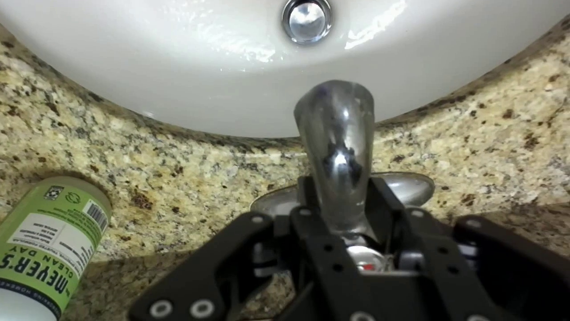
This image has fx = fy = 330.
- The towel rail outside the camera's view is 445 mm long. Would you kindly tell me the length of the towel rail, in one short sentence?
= The towel rail is 445 mm long.
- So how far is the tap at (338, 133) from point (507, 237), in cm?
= 7.5
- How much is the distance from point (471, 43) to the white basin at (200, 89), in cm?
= 19.4
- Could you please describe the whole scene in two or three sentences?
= A black gripper reaches over a shiny metal faucet at the edge of a white sink. The sink is set in a speckled beige and brown countertop. A bottle with a green label stands at the left.
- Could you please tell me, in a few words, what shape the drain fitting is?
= Round, like a disc
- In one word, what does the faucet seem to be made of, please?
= Metal
